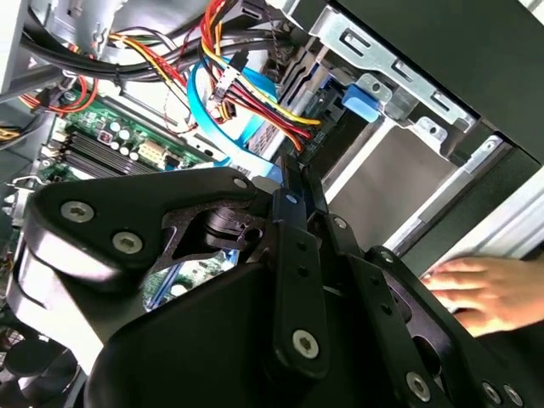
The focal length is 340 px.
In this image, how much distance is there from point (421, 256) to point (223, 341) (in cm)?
14.1

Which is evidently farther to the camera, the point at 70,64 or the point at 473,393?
the point at 70,64

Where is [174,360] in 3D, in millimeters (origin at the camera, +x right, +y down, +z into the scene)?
(-17, 28, 58)

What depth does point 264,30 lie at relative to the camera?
21.4 centimetres

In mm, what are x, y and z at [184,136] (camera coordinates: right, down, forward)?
(-79, -60, 306)

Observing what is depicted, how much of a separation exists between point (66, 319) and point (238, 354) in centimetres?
3.6

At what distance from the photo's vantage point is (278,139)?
0.170 m

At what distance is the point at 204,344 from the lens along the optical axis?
0.064m

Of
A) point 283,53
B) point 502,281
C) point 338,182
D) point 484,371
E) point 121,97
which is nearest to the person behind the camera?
point 484,371

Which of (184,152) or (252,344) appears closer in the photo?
(252,344)

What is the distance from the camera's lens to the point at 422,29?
12.3cm

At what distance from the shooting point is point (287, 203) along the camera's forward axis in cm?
11.7

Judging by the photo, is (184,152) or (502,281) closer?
(184,152)

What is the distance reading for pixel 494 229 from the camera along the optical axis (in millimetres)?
381

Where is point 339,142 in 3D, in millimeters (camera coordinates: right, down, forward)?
(34, -29, 165)

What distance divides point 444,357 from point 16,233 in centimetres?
41.2

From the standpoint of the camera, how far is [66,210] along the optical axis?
0.070m

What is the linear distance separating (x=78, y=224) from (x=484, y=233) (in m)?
0.426

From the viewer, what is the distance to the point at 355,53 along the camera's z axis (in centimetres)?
13.1

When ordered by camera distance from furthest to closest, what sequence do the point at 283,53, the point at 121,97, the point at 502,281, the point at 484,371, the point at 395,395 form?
the point at 502,281 > the point at 121,97 > the point at 283,53 > the point at 484,371 > the point at 395,395

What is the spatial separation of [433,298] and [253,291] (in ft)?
0.207

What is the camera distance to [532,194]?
35.8cm
